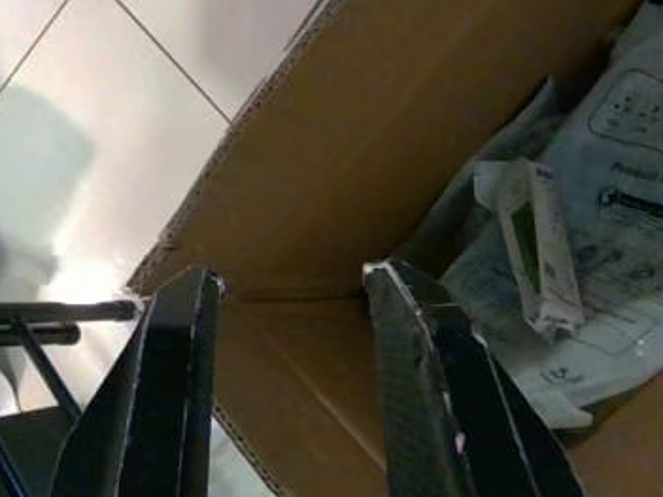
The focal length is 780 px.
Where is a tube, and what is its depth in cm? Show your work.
Location: (546, 252)
Endpoints: (506, 258), (568, 234)
Size in the image = sqrt((568 - 506)^2 + (258 - 234)^2) = 66 px
True size ≈ 3.6 cm
Distance = focal length * true size / size in the image = 780 * 3.6 / 66 = 42.5 cm
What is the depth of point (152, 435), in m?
0.072
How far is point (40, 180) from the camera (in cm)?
87.1
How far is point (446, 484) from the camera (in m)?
0.070
